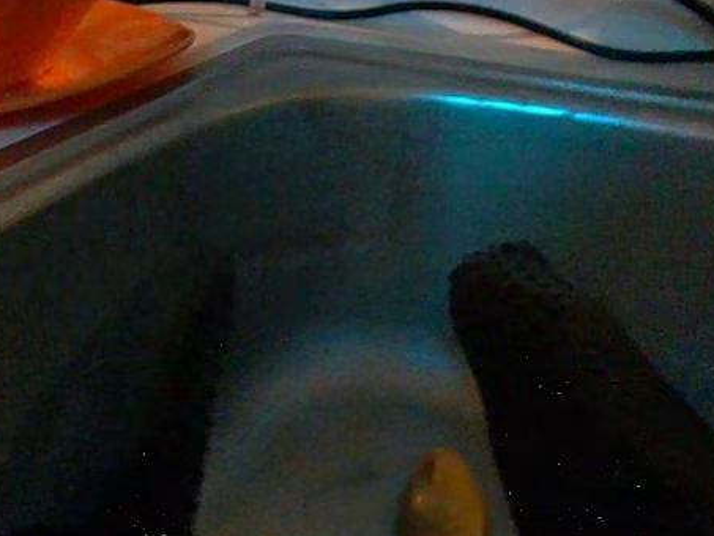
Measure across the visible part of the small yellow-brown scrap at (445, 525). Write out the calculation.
Physical size ~ 4.3 cm
Edges: (396, 525), (489, 525)
Size in pixels = 489 - 396 = 93 px
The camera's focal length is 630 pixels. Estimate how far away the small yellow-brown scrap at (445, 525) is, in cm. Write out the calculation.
Distance = focal length * physical size / size in pixels = 630 * 4.3 / 93 = 29.1 cm
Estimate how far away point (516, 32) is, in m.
0.349
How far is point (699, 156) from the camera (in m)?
0.263
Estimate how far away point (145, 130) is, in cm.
25.2
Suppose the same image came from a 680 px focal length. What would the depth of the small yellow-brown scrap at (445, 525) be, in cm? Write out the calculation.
Distance = focal length * physical size / size in pixels = 680 * 4.3 / 93 = 31.4 cm
